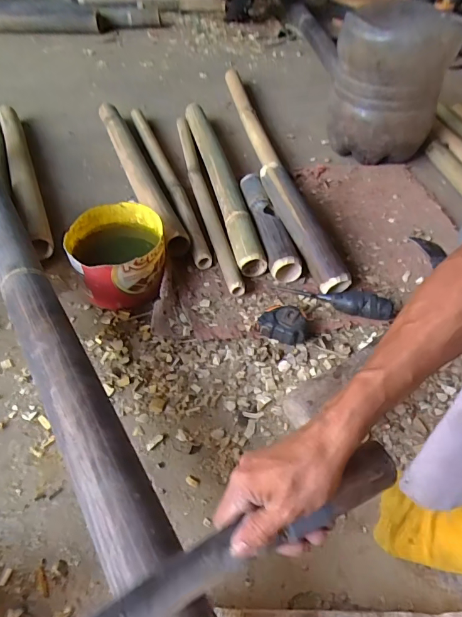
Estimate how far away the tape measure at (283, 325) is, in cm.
62.3
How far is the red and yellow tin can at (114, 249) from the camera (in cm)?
67.3
